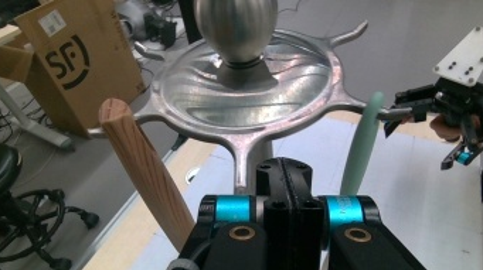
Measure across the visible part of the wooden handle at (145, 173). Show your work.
Actual size ≈ 1.6 cm
Opposite edges: (132, 182), (163, 163)
Size in pixels = √((163 - 132)² + (182 - 163)²) = 36 px
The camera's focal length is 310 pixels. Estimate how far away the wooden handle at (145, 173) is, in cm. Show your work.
Depth = focal length × actual size / size in pixels = 310 × 1.6 / 36 = 13.8 cm
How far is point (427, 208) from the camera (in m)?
0.520
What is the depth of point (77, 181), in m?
1.493
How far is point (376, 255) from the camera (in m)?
0.065
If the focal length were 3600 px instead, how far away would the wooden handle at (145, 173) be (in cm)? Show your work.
Depth = focal length × actual size / size in pixels = 3600 × 1.6 / 36 = 160.0 cm
